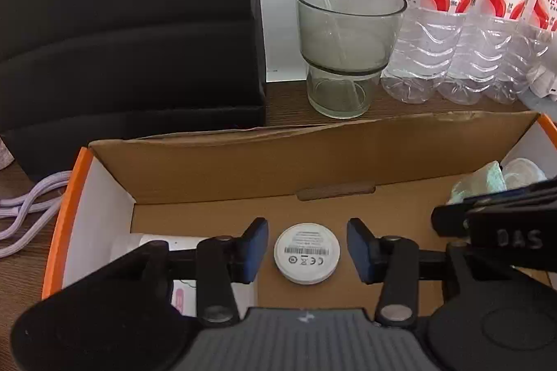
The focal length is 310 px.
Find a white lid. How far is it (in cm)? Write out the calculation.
Position in the image: (308, 251)
Edge pixels: (274, 253), (339, 253)
Span in the image = 339 - 274 = 65 px
Real span ≈ 4.0 cm
Distance = focal length * real span / span in the image = 310 * 4.0 / 65 = 19.1 cm
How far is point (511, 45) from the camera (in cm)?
23.8
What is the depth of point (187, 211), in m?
0.202
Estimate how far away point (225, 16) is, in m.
0.139
